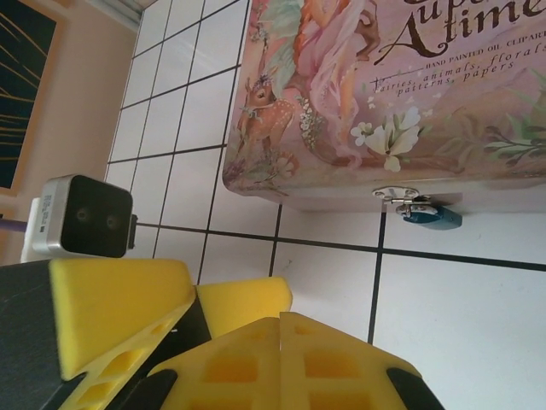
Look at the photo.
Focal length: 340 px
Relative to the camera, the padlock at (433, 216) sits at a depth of 19.0 cm.
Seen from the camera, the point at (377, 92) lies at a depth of 17.7 cm.
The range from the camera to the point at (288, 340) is 7.4 cm.
